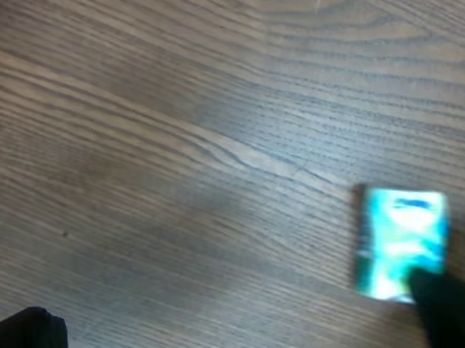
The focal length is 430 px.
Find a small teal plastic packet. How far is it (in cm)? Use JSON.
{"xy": [404, 215], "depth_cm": 29.0}
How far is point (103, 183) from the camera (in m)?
0.28
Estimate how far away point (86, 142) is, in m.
0.28
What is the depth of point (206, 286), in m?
0.29
